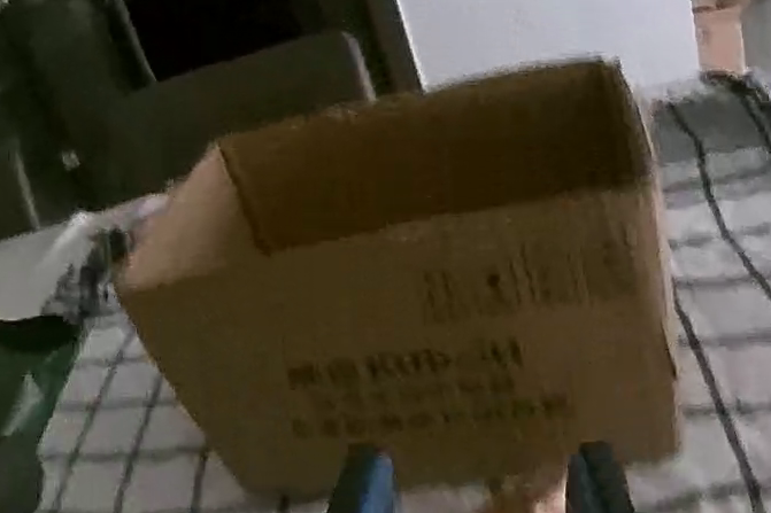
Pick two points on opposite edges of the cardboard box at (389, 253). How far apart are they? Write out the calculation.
Actual size ≈ 20.3 cm
Opposite edges: (371, 103), (418, 483)
Apparent size = √((418 - 371)² + (483 - 103)²) = 383 px
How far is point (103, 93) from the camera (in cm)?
164.8
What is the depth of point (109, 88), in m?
1.638
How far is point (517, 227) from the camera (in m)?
0.247
